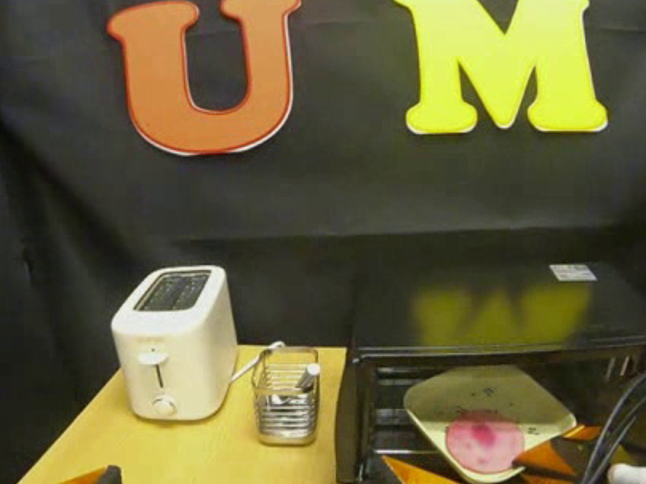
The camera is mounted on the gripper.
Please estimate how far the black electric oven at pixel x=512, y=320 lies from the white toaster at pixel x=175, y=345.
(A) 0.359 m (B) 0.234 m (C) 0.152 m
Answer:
A
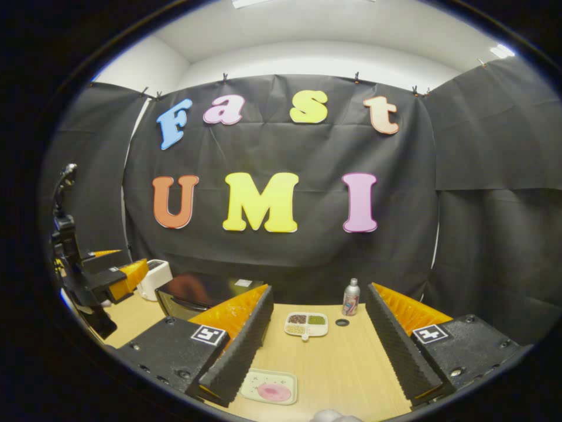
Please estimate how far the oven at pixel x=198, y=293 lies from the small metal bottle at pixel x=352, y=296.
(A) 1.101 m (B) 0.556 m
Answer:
B
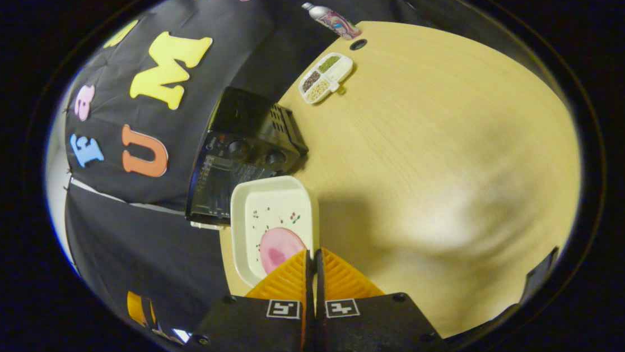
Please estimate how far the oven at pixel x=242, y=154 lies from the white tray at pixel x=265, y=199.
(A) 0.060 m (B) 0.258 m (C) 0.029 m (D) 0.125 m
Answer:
D
